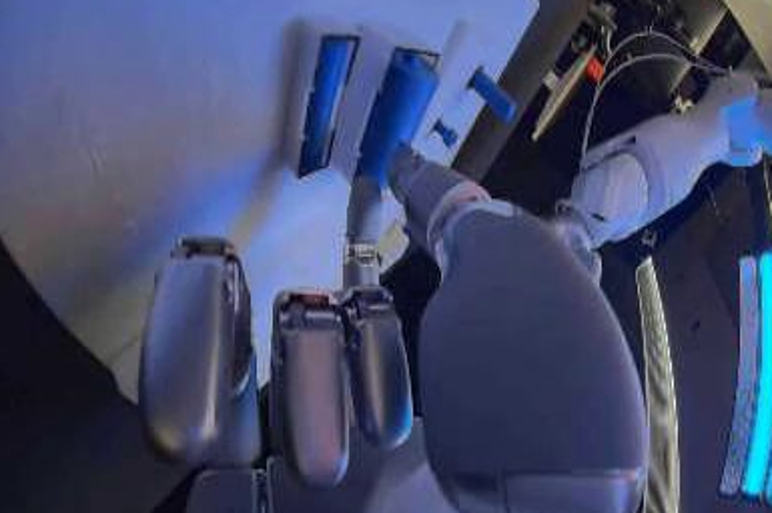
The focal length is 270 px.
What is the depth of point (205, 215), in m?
0.10
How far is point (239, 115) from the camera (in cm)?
8.4
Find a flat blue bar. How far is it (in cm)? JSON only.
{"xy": [325, 105], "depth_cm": 10.3}
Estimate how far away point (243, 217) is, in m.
0.12
